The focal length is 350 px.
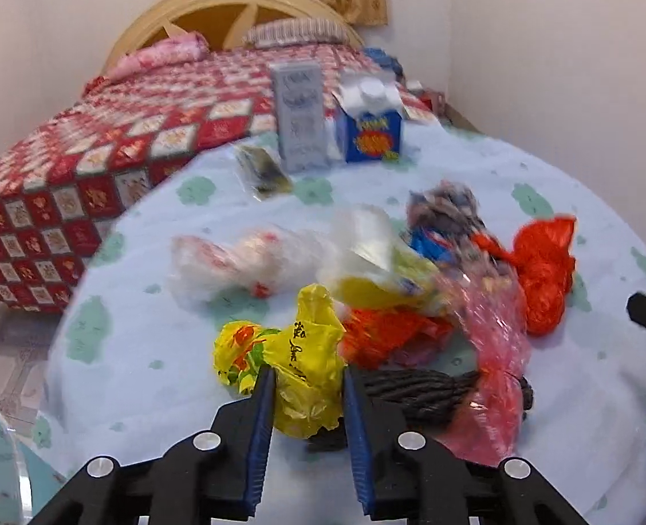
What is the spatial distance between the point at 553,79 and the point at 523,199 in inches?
53.28

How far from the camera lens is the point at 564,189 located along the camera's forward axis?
0.36 metres

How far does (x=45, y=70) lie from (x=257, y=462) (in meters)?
3.34

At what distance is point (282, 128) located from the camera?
1.257 ft

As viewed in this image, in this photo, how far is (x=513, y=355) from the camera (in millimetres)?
148

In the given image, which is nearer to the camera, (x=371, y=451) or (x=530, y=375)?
(x=371, y=451)

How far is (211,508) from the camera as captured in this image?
0.191 feet

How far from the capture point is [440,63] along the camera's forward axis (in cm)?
226.7

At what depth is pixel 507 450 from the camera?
4.47 inches

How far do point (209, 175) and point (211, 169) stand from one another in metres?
0.01

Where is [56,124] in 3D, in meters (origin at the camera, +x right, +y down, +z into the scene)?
(-1.154, -0.637, 1.141)

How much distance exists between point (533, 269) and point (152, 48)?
244.2cm

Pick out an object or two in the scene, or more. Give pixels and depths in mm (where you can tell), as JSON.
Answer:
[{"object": "crumpled yellow plastic bag", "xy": [290, 363], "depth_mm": 115}, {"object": "round table", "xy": [564, 186], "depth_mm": 370}, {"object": "orange wrapper", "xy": [387, 335], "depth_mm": 193}, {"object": "dark braided rope", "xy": [421, 387]}]

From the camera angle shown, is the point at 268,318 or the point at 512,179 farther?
the point at 512,179

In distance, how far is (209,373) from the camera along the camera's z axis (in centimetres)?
20.5

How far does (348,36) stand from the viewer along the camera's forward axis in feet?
6.95

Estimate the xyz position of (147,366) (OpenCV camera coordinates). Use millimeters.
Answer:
(-115, 67, 204)

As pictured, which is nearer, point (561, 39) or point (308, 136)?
point (308, 136)
